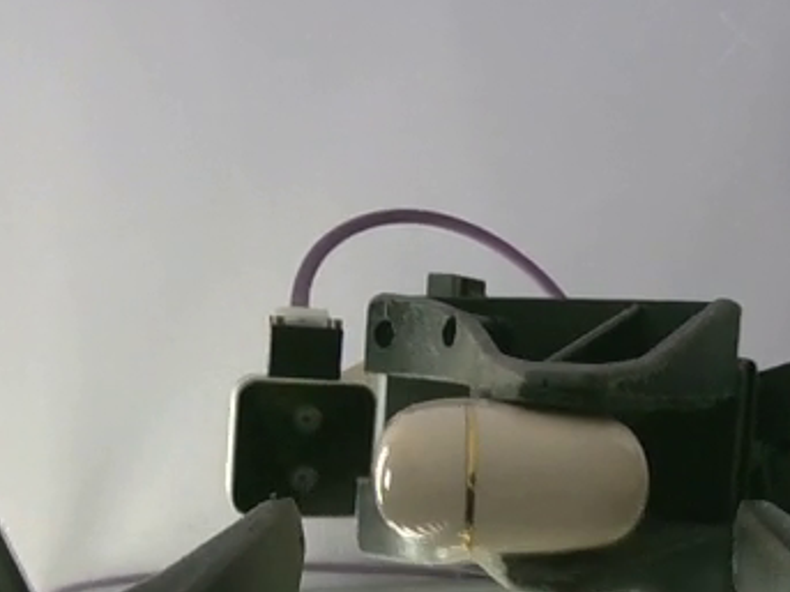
[request] How far is the cream earbud from me, looking through this camera in centimeters? Return JSON.
[reply] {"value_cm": 13.2}
[request] Figure out the length of the cream earbud. In centimeters, please. Return JSON.
[reply] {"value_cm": 4.2}
[request] How wide does the hand have to open to take the cream earbud in centimeters? Return JSON.
[reply] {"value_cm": 2.2}
